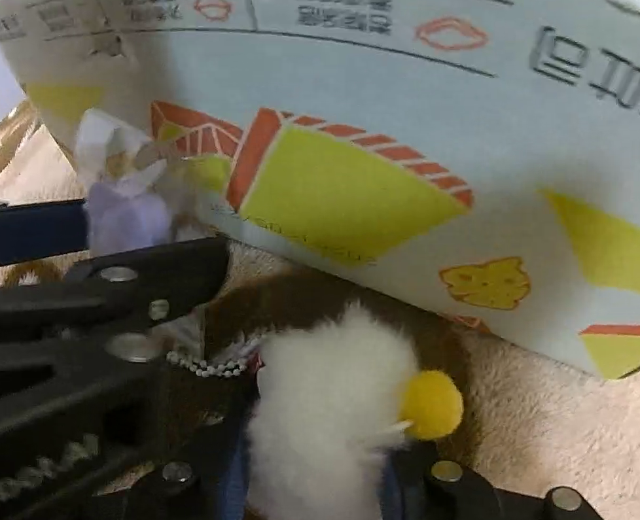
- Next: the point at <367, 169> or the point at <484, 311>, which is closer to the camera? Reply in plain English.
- The point at <367, 169> is the nearer one.
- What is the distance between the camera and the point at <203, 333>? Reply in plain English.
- Roughly 135 mm from the viewpoint.
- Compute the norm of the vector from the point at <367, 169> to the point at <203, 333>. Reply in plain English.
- It comes to 84 mm.
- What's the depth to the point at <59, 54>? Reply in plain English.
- Roughly 88 mm.
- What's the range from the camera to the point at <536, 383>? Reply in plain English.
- The camera is 116 mm from the point at <536, 383>.
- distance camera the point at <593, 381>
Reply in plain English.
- Maybe 114 mm.
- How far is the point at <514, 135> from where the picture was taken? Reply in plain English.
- Roughly 60 mm.
